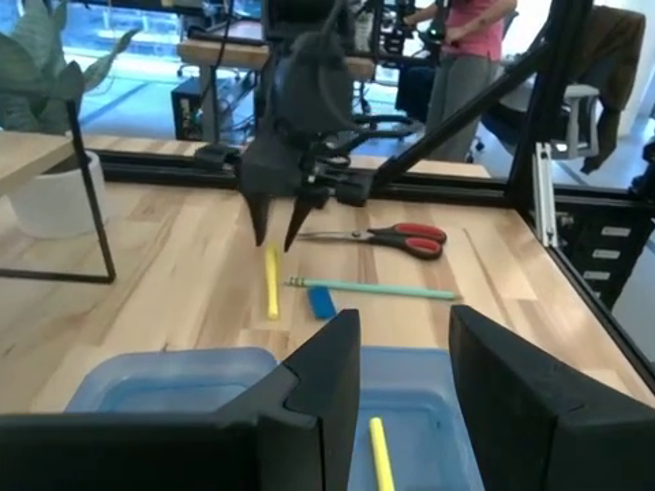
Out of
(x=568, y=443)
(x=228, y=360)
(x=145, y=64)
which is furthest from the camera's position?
(x=145, y=64)

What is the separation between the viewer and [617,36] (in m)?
1.96

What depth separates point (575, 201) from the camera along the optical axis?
65.6cm

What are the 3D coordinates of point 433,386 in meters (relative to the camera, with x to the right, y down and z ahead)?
(0.084, 0.112, 0.345)

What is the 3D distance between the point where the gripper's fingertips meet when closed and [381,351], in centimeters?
25.8

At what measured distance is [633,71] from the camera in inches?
78.92

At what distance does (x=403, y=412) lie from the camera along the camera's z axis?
335mm

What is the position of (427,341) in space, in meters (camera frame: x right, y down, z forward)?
(0.094, 0.090, 0.405)

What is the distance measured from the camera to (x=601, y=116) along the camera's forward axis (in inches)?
85.24

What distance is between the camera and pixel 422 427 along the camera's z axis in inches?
12.74

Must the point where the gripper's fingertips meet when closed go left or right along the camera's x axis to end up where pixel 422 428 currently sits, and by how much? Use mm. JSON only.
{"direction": "right", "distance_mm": 52}

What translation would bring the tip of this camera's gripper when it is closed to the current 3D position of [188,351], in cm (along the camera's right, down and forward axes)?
(-12.5, 6.2, 24.2)

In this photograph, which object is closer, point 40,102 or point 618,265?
point 40,102

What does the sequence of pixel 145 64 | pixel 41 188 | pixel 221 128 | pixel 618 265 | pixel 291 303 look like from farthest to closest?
pixel 145 64 > pixel 221 128 > pixel 618 265 > pixel 41 188 > pixel 291 303

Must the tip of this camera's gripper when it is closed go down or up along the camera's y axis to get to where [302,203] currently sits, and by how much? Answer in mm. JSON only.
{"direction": "up", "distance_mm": 63}

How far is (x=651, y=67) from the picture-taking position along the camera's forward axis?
3413 millimetres

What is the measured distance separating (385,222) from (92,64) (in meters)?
0.38

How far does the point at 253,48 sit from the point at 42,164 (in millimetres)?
1643

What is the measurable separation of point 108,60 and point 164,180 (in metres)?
0.20

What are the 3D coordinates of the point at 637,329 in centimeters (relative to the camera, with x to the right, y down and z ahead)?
(126.3, 34.2, 168.6)

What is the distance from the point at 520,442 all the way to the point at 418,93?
2999mm

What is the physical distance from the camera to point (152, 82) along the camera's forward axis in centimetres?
383.3

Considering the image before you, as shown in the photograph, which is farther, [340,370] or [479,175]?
[479,175]

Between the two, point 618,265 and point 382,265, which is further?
point 618,265

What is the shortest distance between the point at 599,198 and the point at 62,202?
73.9cm

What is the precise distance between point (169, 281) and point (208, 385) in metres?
0.15

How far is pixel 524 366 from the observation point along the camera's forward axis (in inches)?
2.78
